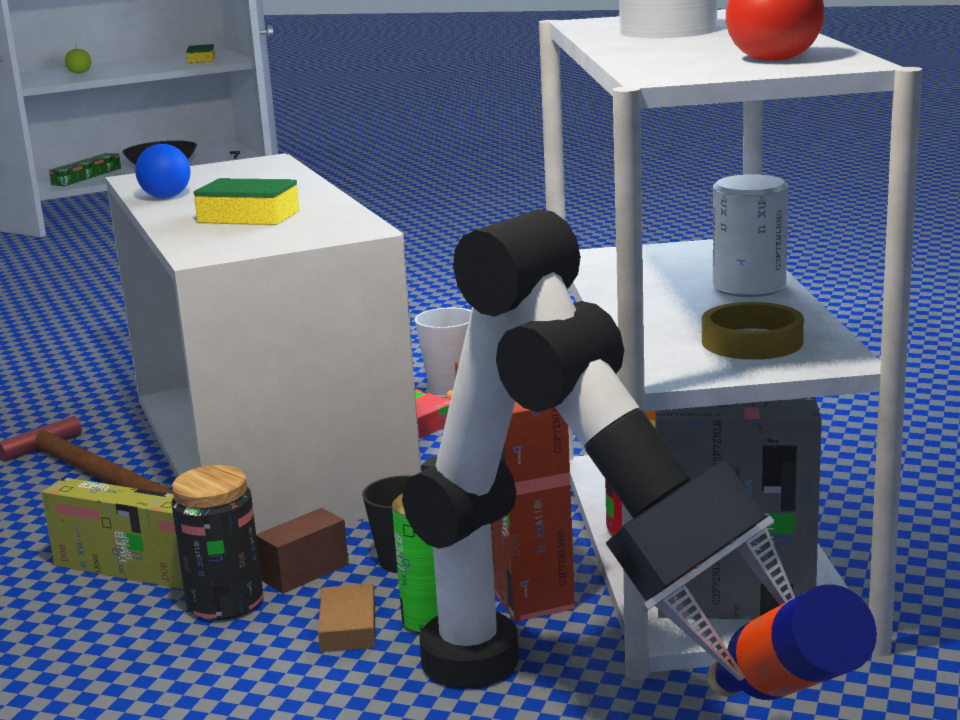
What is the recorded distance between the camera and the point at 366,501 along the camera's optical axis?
57.86 inches

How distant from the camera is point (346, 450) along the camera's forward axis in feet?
5.191

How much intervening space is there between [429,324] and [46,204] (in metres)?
1.528

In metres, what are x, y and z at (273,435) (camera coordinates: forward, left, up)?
(1.544, 0.225, -0.082)

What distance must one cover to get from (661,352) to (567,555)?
0.232m

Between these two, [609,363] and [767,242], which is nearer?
[609,363]

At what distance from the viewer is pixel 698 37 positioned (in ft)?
4.429

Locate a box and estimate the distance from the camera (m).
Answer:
(113, 531), 1.495 m

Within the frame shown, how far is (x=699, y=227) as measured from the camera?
106.31 inches

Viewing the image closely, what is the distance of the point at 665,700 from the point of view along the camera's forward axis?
4.098 feet

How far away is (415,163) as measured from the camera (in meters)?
3.369

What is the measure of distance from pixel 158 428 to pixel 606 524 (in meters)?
0.665

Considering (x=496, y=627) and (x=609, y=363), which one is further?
(x=496, y=627)

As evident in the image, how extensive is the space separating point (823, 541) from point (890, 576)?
23.8 cm

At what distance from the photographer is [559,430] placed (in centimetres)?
133.4

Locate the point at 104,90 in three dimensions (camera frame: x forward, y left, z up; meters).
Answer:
(3.484, 0.923, 0.662)

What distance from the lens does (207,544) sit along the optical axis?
138.5cm

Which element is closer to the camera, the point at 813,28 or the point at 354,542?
the point at 813,28
